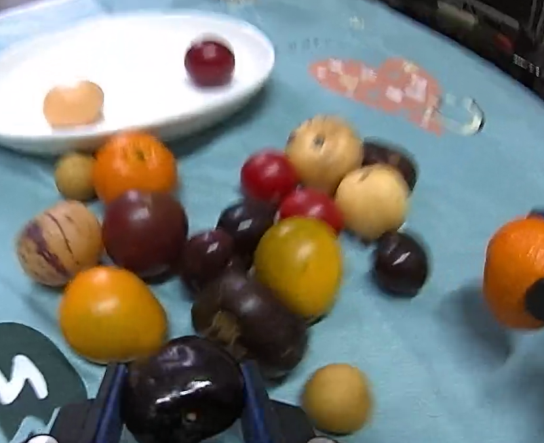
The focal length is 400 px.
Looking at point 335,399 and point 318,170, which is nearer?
point 335,399

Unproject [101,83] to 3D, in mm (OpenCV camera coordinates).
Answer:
(-139, -122, 309)

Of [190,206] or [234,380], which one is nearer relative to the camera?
[234,380]

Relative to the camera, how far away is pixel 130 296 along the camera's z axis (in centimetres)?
13.8

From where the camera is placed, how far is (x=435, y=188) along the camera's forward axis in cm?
26.2

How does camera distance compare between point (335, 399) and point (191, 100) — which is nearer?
point (335, 399)

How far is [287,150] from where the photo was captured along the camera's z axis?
0.234 meters

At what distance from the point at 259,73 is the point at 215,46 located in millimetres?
39

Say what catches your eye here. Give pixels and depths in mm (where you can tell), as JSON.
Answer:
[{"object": "tan fruit", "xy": [74, 103], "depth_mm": 239}, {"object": "white oval plate", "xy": [246, 82]}, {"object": "red fruit", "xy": [210, 62], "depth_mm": 285}, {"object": "dark purple fruit", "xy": [184, 403], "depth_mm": 97}, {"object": "small yellow fruit", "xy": [336, 398], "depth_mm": 129}]

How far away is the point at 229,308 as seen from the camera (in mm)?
130

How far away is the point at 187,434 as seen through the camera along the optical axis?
9.8 centimetres

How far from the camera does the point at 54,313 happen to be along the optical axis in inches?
5.99

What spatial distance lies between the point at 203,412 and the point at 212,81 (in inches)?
9.98

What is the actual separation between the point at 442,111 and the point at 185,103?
23.5 cm

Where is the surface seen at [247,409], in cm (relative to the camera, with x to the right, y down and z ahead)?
(-0.5, 5.0, 10.1)

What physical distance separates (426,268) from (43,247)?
0.173m

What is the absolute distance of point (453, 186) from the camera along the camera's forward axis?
0.268 metres

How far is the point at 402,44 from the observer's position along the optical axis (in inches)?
18.00
